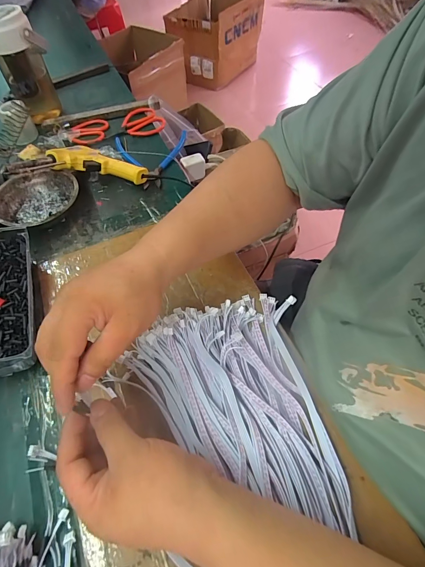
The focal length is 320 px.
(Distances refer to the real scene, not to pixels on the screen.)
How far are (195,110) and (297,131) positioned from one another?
1.133m

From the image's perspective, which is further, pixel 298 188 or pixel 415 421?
pixel 298 188

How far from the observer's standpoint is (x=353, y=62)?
232.4 centimetres

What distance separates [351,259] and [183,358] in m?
0.195

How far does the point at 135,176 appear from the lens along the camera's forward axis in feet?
1.587

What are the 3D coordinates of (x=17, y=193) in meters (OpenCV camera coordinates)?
(-0.310, -0.143, 0.468)

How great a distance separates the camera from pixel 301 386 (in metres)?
0.337

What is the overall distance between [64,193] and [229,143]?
2.372ft

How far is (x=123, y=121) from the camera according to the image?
58.4cm

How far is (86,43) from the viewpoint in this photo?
75.7cm

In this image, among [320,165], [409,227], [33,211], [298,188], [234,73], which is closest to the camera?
[409,227]

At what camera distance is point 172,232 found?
0.961 feet

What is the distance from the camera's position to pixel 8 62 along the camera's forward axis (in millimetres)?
498

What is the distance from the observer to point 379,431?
0.977ft

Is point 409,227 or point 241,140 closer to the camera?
point 409,227

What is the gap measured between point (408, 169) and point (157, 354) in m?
0.271

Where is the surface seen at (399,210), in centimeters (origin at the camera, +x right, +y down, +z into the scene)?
(14.3, -5.9, 26.7)

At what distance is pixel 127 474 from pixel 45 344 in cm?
10.7

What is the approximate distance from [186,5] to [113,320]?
226.7 centimetres

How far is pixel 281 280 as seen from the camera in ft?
1.808

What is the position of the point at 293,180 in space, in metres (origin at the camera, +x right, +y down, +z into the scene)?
(0.085, -0.112, 0.352)

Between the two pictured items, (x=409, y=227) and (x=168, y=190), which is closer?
(x=409, y=227)

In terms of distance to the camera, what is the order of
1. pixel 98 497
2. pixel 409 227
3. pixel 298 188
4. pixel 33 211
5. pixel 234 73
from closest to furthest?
pixel 98 497
pixel 409 227
pixel 298 188
pixel 33 211
pixel 234 73
